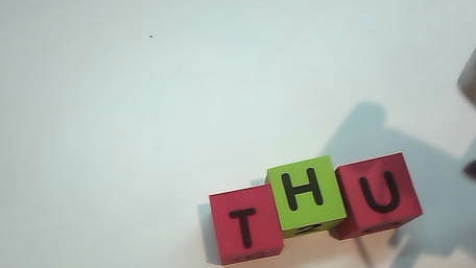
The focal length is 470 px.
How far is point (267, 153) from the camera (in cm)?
43.0
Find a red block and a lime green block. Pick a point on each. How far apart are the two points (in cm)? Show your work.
Red block: pixel (246, 222), depth ≈ 36.5 cm
Lime green block: pixel (304, 186), depth ≈ 36.9 cm
Offset in the image plane ≈ 5.3 cm
Depth offset = 36.9 - 36.5 = 0.4 cm
Straight-line distance = √(offset in the image plane² + depth offset²) = √(5.3² + 0.4²) = 5.3 cm
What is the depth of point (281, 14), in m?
0.466
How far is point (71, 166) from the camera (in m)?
0.443
